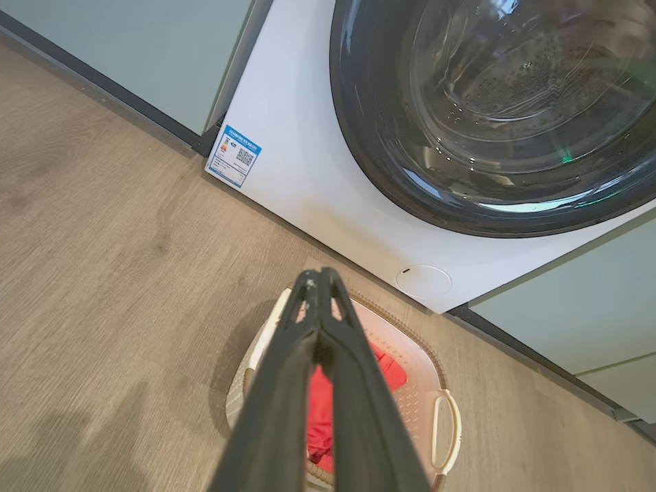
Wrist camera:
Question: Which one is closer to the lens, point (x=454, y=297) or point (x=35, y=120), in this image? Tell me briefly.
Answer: Depth-wise, of point (x=454, y=297) and point (x=35, y=120), the nearer is point (x=35, y=120).

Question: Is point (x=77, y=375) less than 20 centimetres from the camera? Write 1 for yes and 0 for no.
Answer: 0

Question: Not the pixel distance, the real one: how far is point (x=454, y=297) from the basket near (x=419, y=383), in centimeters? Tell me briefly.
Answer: distance from point (x=454, y=297) to the basket near (x=419, y=383) is roughly 25.8 centimetres

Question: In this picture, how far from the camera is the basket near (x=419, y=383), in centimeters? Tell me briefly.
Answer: The depth of the basket near (x=419, y=383) is 52.9 centimetres.

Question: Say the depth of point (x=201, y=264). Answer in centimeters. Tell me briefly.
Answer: Along the camera's viewing axis, point (x=201, y=264) is 56.1 centimetres out.

